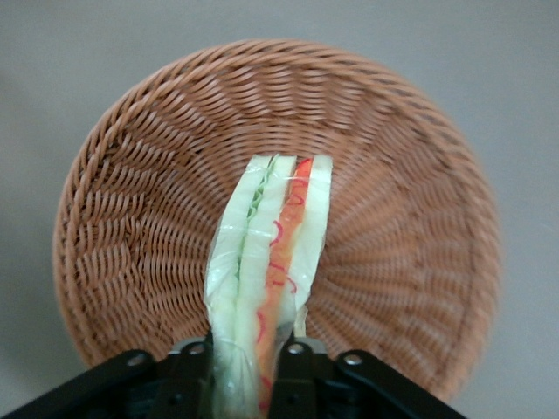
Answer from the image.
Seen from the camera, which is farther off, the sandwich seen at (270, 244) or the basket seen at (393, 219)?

The basket.

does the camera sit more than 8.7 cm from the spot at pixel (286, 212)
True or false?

True.

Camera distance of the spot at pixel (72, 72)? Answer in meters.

0.263 m.

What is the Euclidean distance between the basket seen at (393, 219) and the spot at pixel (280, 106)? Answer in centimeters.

11.8 cm.

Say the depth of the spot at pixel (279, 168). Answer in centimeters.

17.6 cm.

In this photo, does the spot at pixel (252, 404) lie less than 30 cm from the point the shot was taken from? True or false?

True.

